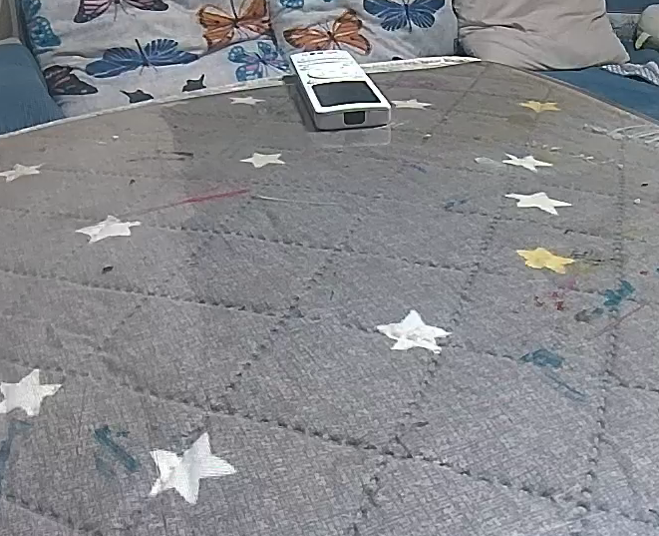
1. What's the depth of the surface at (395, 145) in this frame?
~39.3 cm.
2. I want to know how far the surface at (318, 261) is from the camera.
~27.7 cm.
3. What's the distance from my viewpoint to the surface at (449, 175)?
~35.5 cm.
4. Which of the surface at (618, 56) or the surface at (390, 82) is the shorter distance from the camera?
The surface at (390, 82).
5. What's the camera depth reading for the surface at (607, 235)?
~29.5 cm.
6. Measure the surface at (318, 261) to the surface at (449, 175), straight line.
~10.8 cm.
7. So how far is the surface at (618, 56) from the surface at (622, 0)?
~36.2 cm.
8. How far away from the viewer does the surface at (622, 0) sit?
~239.6 cm.
